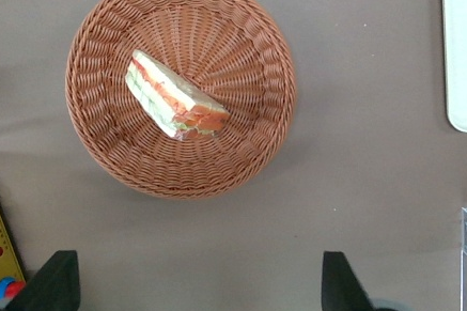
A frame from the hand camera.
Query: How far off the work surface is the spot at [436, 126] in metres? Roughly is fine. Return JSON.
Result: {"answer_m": 0.00}
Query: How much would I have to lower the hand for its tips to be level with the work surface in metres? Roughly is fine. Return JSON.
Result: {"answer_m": 0.43}
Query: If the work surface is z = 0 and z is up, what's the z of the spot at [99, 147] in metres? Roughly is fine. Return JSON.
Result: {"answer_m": 0.05}
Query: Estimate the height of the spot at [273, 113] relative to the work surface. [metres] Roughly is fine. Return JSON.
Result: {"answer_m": 0.04}
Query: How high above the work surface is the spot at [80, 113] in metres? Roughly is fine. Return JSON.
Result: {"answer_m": 0.05}
